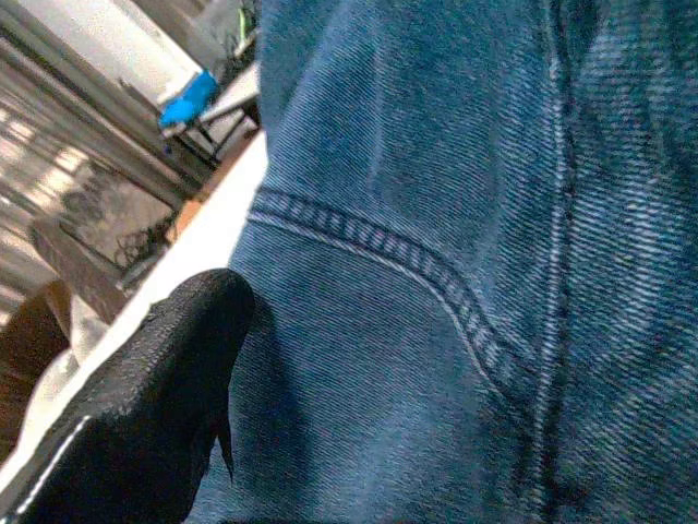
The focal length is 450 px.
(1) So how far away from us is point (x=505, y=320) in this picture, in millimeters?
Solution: about 66 millimeters
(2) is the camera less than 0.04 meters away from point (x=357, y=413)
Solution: nope
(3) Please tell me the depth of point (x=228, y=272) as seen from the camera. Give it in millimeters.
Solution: about 94 millimeters
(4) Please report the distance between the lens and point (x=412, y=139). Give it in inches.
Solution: about 3.3 inches
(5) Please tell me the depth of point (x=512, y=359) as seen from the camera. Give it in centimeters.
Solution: about 6.3 centimeters
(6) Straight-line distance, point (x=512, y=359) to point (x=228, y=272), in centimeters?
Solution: about 5.9 centimeters
